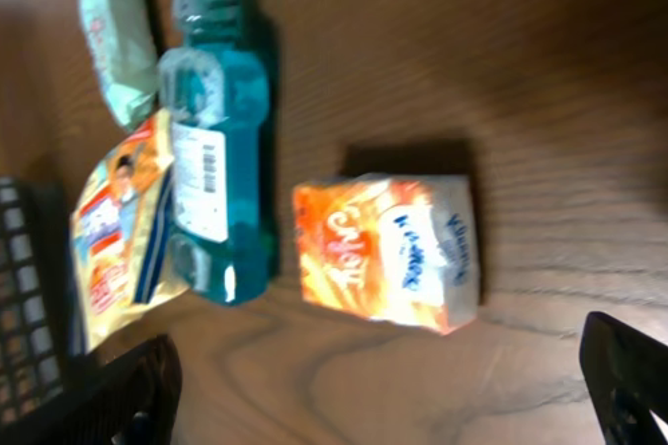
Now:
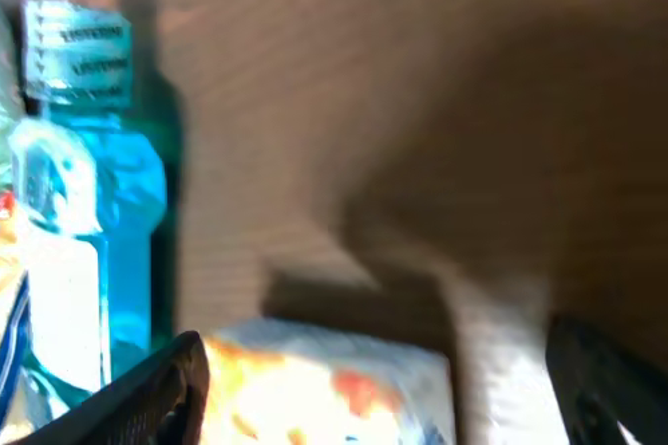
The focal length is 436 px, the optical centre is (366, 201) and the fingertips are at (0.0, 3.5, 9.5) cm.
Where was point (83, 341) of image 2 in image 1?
[215, 205]
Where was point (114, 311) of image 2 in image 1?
[234, 190]
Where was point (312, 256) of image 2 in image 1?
[376, 129]
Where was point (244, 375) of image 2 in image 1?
[331, 200]
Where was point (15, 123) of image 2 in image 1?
[156, 60]
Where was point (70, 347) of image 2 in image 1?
[206, 211]
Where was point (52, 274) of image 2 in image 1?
[193, 157]
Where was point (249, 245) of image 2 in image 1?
[328, 130]
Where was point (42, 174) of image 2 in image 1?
[186, 83]
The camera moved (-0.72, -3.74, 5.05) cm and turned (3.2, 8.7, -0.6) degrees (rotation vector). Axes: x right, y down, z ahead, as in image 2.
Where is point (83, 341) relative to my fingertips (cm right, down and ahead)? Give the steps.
Match in image 1: (215, 205)
Lens distortion: small
With the camera's turn undone = (215, 205) rotated by (-3.2, -8.7, 0.6) degrees = (136, 228)
Shift in y = 228 - 341 = -113 px
Pixels from centre = 228 - 201 = 27 px
Depth = (focal length * move down - pixels from centre * move ahead) / shift = (436 * (-3.74) - 27 * 5.05) / (-113) = (-1630.64 - 136.35) / (-113) = -1766.99 / (-113) = 15.6 cm
Right of the camera = (x - centre x) * depth / focal length = (83 - 366) * 15.6 / 436 = -10.1 cm
Down from the camera = (y - centre y) * depth / focal length = (341 - 201) * 15.6 / 436 = 5.0 cm
From the fingertips = (right, down, depth) - fingertips = (-10.1, 5.0, 15.6) - (0.0, 3.5, 9.5) = (-10.1, 1.5, 6.1) cm
Would closing now pinch that exact spot? no
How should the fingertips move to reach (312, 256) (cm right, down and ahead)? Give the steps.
Match in image 1: (376, 129)
Lens distortion: small
With the camera's turn undone = (376, 129) rotated by (-3.2, -8.7, 0.6) degrees = (310, 153)
Shift in y = 153 - 256 = -103 px
Pixels from centre = 153 - 201 = -48 px
Depth = (focal length * move down - pixels from centre * move ahead) / shift = (436 * (-3.74) - (-48) * 5.05) / (-103) = (-1630.64 - (-242.4)) / (-103) = -1388.24 / (-103) = 13.5 cm
Right of the camera = (x - centre x) * depth / focal length = (312 - 366) * 13.5 / 436 = -1.7 cm
Down from the camera = (y - centre y) * depth / focal length = (256 - 201) * 13.5 / 436 = 1.7 cm
From the fingertips = (right, down, depth) - fingertips = (-1.7, 1.7, 13.5) - (0.0, 3.5, 9.5) = (-1.7, -1.8, 4.0) cm
Would closing now pinch that exact spot? no
